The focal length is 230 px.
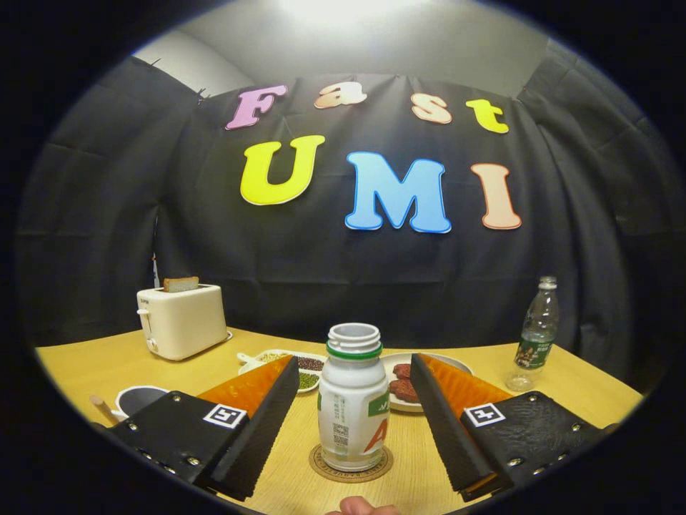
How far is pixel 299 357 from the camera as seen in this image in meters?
0.380

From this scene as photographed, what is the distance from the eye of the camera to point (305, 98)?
74.9 centimetres

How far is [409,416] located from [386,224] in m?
0.575

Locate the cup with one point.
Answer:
[138,400]

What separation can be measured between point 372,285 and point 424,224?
0.260m

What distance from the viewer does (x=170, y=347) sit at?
0.334m

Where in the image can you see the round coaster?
[351, 476]

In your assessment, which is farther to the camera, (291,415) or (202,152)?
(202,152)

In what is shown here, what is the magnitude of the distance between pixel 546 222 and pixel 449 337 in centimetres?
60.0

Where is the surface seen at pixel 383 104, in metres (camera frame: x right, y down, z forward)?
(0.143, -0.676, 0.709)

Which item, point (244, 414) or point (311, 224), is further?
point (311, 224)

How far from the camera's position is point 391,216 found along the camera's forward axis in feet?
2.222

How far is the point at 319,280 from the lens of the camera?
2.268 ft

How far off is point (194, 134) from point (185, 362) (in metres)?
1.083

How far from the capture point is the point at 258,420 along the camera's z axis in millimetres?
69

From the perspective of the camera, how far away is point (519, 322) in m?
0.605

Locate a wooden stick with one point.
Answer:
[103, 408]

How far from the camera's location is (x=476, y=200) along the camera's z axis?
2.131 feet

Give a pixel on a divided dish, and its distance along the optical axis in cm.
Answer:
(309, 363), 35.9 cm

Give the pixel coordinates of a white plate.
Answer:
(452,363)

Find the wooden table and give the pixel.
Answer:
(95, 364)

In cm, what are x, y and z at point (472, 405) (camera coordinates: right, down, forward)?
(5.8, 7.6, 7.3)
